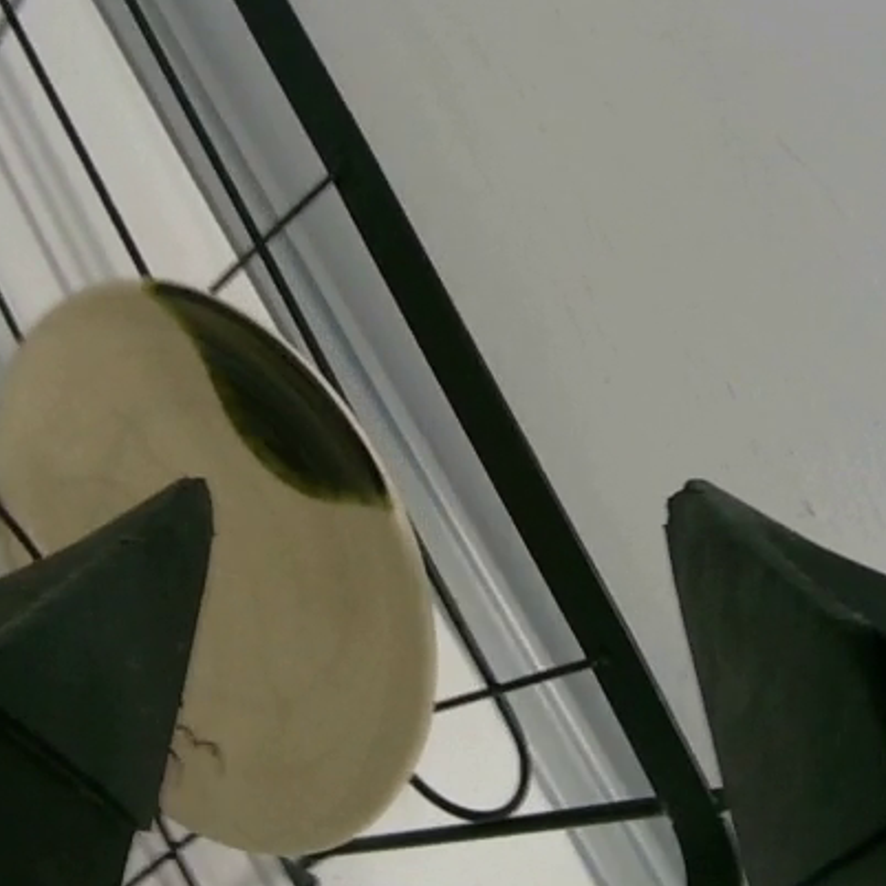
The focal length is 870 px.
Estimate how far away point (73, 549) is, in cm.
11.1
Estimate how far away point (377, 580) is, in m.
0.194
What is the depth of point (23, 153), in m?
0.320
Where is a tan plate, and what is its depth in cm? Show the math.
Pixel: (144, 386)
Edge pixels: (91, 292), (370, 822)
Size in pixels = √((370 - 91)² + (822 - 292)²) = 599 px
Physical size ≈ 14.3 cm
Depth = focal length · physical size / size in pixels = 870 · 14.3 / 599 = 20.8 cm
